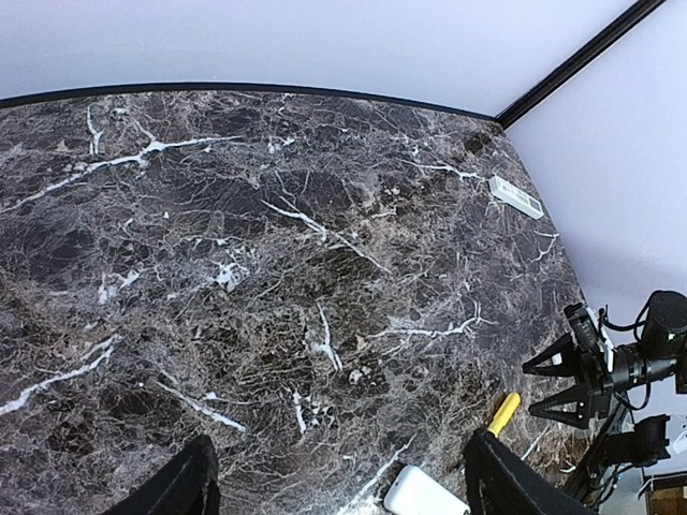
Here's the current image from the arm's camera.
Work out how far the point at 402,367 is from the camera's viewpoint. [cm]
38.7 cm
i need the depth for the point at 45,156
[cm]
28.3 cm
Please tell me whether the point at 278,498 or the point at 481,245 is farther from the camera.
The point at 481,245
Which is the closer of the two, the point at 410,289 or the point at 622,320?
The point at 410,289
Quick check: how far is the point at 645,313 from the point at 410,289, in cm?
30.2 cm
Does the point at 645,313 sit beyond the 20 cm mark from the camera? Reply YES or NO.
YES
